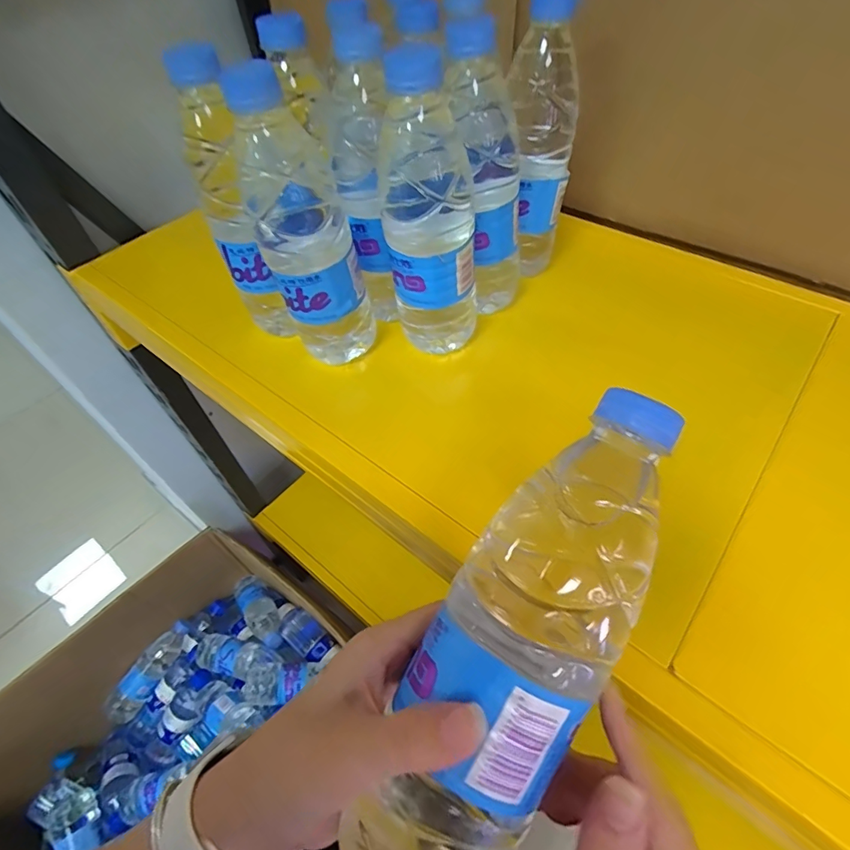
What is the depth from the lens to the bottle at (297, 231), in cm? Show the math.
Opposite edges: (244, 61), (345, 363)
Actual span parallel to the image plane ≈ 22.8 cm
Span in pixels = √((345 - 244)² + (363 - 61)²) = 318 px
Focal length ≈ 470 px
Depth = focal length × actual span / span in pixels = 470 × 22.8 / 318 = 33.7 cm
